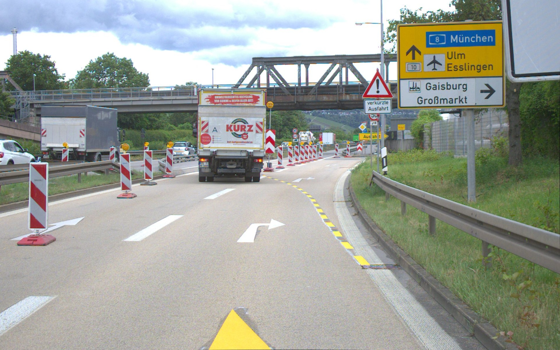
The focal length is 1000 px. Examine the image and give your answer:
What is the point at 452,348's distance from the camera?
311 inches

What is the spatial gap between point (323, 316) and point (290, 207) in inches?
603

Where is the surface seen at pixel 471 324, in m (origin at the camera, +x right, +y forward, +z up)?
(1.66, 8.57, -1.31)

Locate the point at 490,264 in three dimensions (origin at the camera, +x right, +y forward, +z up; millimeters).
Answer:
(2193, 10330, -956)

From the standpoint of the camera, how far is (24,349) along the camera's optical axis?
7622 millimetres

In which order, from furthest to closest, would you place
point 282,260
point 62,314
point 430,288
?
point 282,260, point 430,288, point 62,314

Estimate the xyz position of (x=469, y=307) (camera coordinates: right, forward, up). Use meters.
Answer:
(1.74, 9.12, -1.23)

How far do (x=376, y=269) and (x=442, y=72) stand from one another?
11.4m

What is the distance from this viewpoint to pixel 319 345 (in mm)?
7946

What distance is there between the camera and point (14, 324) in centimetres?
874

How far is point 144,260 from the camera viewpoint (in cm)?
1363

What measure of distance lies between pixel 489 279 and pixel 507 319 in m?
2.12

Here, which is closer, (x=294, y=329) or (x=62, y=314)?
(x=294, y=329)

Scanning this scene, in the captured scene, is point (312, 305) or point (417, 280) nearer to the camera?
point (312, 305)

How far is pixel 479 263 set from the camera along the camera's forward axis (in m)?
11.5

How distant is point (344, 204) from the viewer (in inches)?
1017

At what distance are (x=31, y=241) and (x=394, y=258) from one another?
5.58 meters

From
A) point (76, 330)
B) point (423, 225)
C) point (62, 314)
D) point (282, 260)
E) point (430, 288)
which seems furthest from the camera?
point (423, 225)

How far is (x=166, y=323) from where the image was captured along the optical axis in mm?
8920

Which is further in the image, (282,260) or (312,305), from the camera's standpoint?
(282,260)

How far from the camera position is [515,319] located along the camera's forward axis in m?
7.85

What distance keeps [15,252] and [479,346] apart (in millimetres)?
8596

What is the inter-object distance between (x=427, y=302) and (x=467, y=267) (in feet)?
4.34
